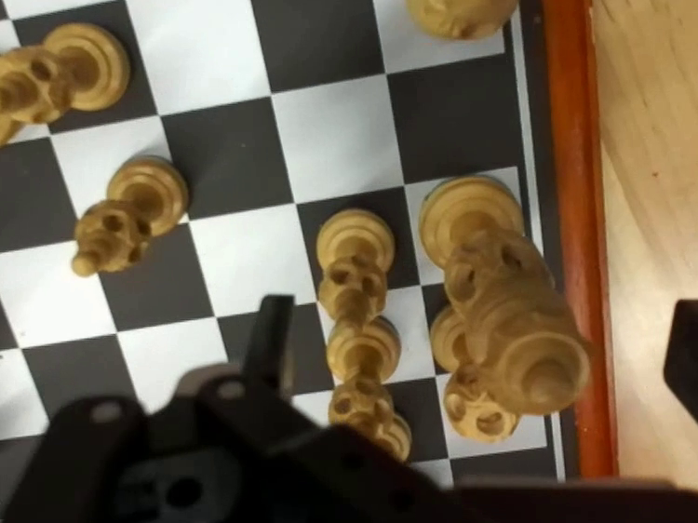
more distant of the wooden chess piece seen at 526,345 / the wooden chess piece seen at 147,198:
the wooden chess piece seen at 147,198
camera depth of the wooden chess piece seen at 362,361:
24.6 centimeters
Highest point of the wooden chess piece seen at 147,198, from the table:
8.3 centimeters
